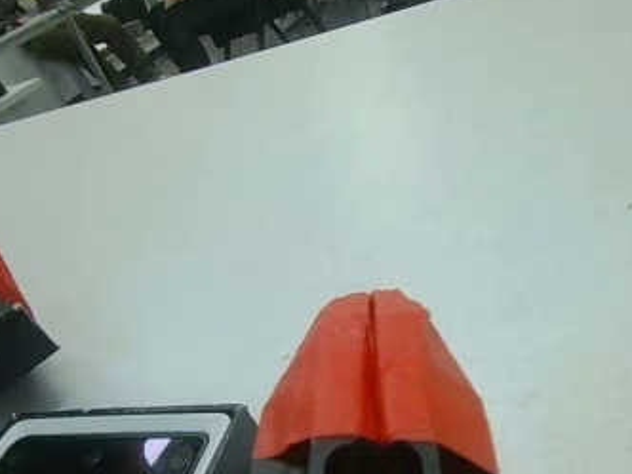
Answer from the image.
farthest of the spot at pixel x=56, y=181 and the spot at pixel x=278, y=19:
The spot at pixel x=278, y=19.
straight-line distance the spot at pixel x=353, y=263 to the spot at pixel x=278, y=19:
228 cm.
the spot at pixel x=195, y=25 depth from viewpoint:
226 cm.
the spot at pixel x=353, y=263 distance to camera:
26 cm.
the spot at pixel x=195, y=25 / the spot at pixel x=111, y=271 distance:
207 cm.
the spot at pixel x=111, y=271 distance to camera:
35 cm.
